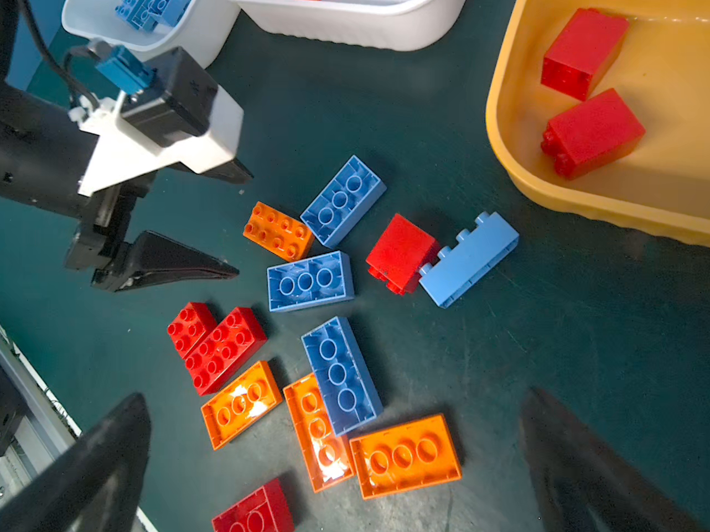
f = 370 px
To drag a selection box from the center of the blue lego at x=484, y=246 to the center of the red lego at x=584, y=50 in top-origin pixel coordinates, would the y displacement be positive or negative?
negative
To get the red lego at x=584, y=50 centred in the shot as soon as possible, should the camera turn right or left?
right
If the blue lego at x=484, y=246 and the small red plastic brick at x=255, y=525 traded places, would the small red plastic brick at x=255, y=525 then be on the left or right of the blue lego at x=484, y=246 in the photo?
right
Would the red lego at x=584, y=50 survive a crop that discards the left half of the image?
yes
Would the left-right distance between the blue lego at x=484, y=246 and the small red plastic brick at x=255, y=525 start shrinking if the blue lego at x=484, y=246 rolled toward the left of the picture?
yes
